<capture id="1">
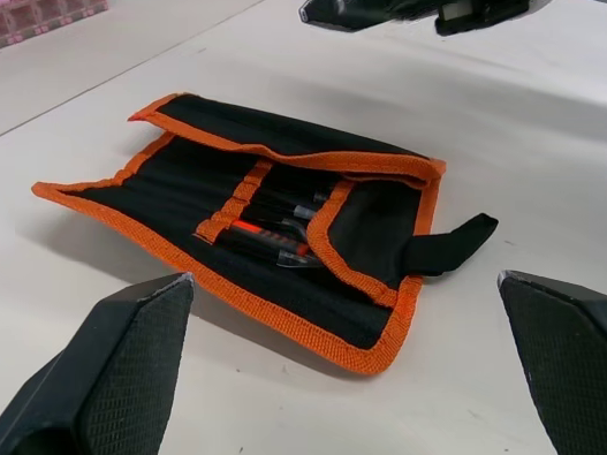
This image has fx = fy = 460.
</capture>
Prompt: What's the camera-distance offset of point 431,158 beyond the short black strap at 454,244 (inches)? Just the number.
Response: 1.9

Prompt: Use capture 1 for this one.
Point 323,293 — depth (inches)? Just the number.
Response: 7.4

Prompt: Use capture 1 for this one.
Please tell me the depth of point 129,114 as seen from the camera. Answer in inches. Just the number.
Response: 11.5

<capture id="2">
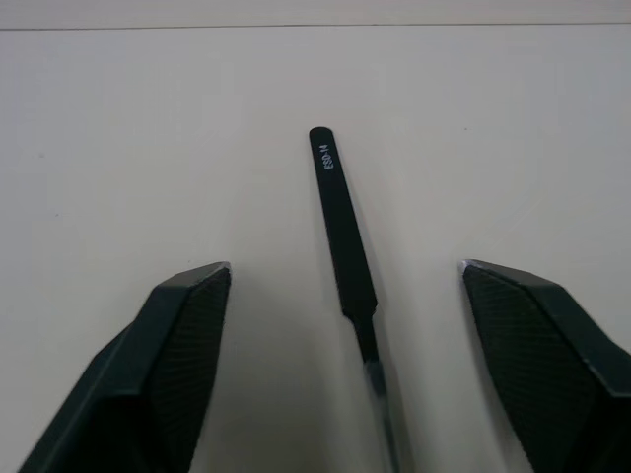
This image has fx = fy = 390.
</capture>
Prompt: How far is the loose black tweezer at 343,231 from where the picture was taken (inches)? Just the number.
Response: 4.2

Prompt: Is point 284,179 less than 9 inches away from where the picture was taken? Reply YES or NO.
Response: YES

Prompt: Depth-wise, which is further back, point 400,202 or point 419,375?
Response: point 400,202

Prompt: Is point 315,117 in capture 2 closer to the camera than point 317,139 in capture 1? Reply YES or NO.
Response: YES

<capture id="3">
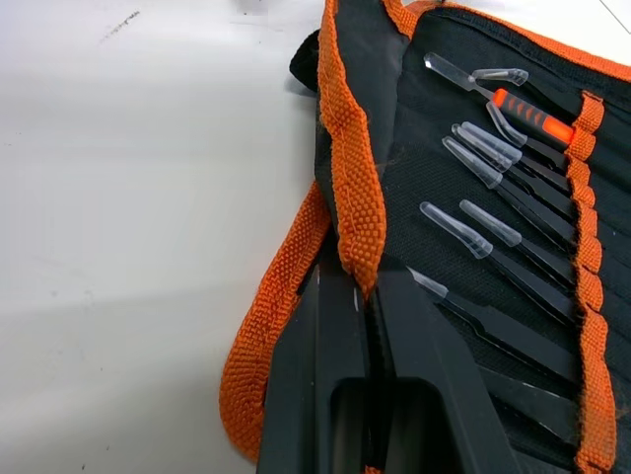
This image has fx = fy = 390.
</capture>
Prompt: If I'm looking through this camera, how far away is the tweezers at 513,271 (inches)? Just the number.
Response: 4.8

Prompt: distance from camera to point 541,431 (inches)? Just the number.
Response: 3.7

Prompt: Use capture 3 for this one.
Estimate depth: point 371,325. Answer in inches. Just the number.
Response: 2.7

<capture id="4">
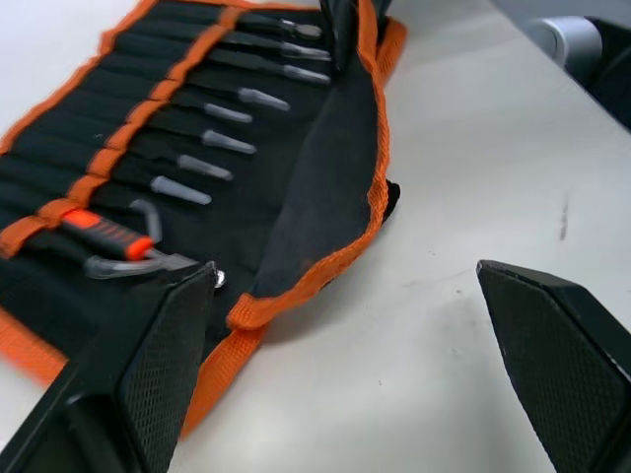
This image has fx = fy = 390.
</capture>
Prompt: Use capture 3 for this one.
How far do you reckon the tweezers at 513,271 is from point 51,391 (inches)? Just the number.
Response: 5.0

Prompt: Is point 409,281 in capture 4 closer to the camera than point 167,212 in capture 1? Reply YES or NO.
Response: YES

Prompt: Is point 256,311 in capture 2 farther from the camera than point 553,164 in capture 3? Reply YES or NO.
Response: NO

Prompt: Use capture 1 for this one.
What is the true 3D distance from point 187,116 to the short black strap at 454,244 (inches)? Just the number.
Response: 6.5

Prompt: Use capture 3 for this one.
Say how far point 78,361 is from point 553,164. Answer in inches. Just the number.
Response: 7.1

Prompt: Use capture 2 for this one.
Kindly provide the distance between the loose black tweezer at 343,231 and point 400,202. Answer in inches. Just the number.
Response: 0.9

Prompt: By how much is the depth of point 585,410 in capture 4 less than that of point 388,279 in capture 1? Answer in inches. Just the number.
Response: 5.4

